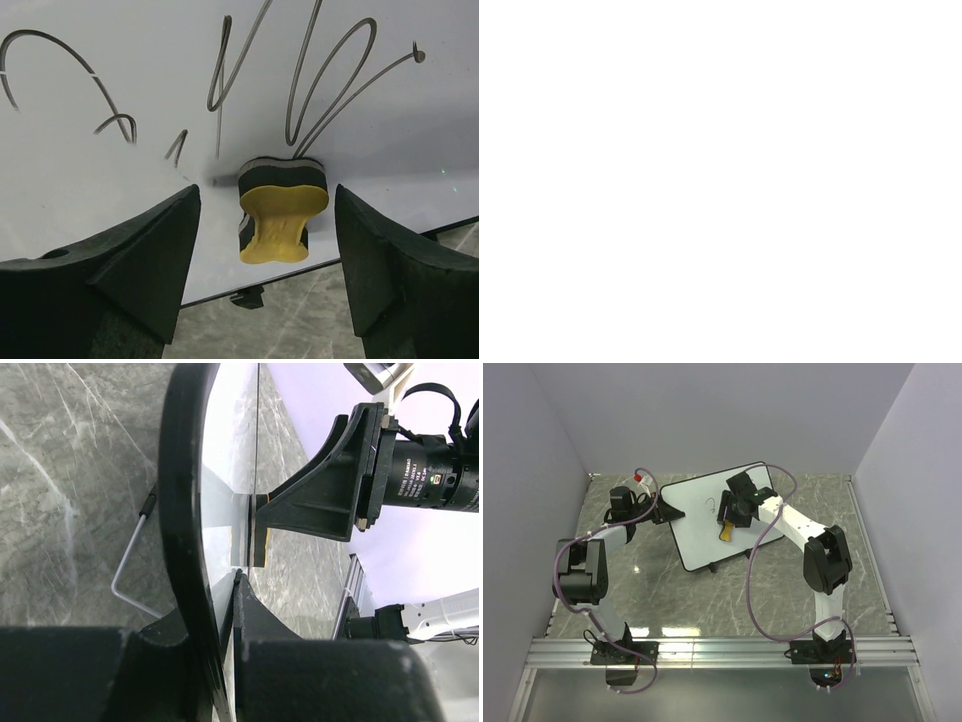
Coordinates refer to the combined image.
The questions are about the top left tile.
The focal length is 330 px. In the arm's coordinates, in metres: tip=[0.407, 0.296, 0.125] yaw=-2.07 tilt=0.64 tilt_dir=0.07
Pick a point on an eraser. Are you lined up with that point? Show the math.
Eraser: at (279, 215)
Where the gripper would land, going straight down: (266, 195)
Offset right in the image ≈ 0.005 m
Offset up in the image ≈ -0.011 m
Image right, in the arm's axes = (cos(yaw), sin(yaw)) = (cos(-2.07), sin(-2.07)) = (-0.479, -0.878)
Image up, in the arm's axes = (-sin(yaw), cos(yaw)) = (0.878, -0.479)
Move = offset right × image right + offset up × image up = 0.005 × (-0.479, -0.878) + (-0.011) × (0.878, -0.479) = (-0.012, 0.001) m
New position = tip + move = (0.407, 0.296) + (-0.012, 0.001) = (0.395, 0.297) m
Distance to move = √((-0.012)² + 0.001²) = 0.012 m
Lined up (within 0.02 m)? 0.012 < 0.02, so yes
